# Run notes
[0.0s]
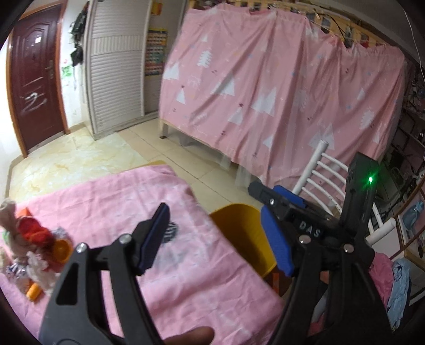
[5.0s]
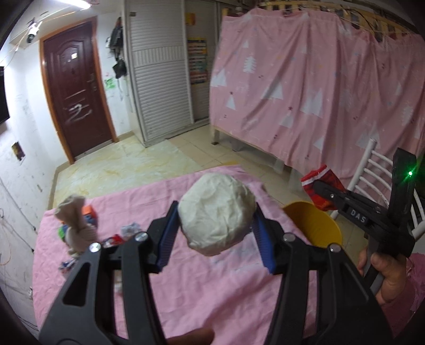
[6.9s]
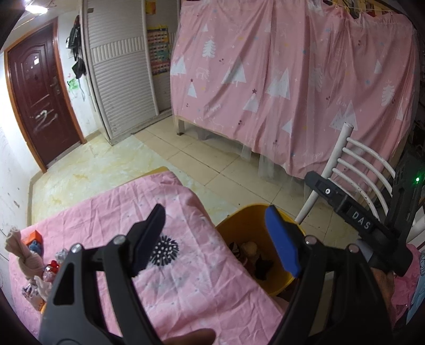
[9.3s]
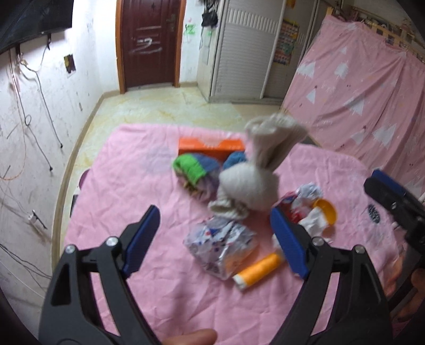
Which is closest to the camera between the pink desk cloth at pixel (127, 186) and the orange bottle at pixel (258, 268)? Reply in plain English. Going with the orange bottle.
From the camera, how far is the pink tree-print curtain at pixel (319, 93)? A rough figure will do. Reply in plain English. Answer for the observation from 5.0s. Roughly 0.9 m.
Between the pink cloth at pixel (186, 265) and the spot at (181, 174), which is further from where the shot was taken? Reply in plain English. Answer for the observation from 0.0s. The spot at (181, 174) sits farther back.
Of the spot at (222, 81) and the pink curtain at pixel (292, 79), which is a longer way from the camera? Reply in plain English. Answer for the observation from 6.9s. The spot at (222, 81), I'd say.
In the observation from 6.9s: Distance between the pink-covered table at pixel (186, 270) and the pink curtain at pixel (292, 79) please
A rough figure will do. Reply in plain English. Around 1.1 m.
